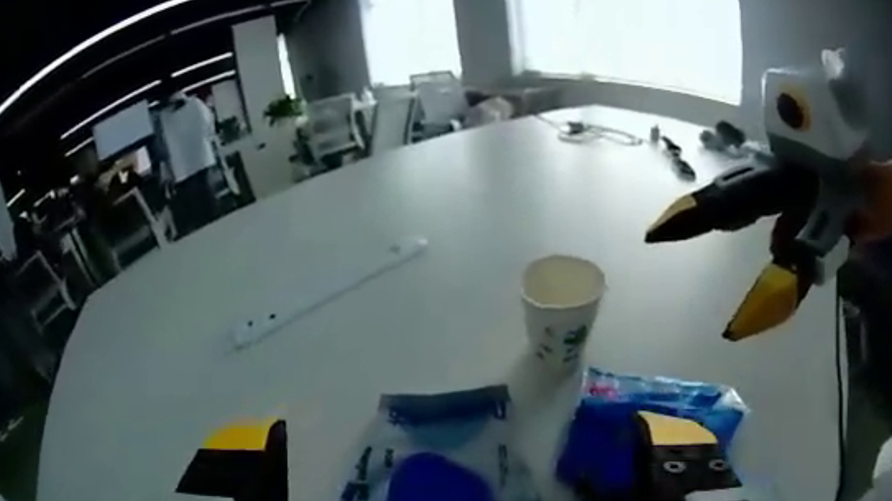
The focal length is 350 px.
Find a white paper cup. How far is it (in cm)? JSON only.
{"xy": [562, 284], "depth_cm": 29.0}
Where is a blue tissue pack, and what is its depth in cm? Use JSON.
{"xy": [598, 445], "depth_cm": 20.6}
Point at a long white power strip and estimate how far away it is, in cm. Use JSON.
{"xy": [252, 329], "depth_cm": 38.1}
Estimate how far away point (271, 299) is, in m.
0.432
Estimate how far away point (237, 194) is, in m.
2.495
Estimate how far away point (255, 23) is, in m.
3.745
